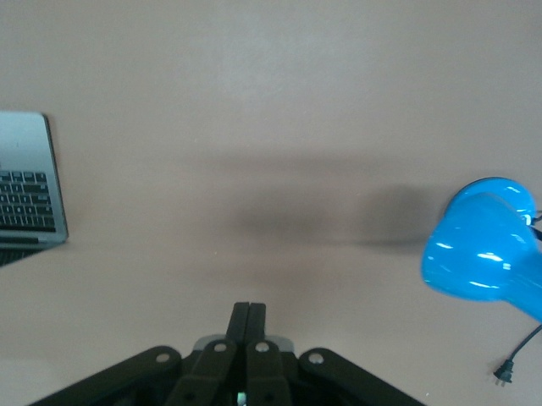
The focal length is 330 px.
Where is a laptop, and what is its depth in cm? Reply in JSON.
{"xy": [30, 191], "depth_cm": 52.5}
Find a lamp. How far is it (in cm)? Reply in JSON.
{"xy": [483, 250], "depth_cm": 29.0}
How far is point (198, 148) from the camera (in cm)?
50.7
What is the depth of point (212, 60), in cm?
46.8
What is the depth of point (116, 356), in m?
0.635
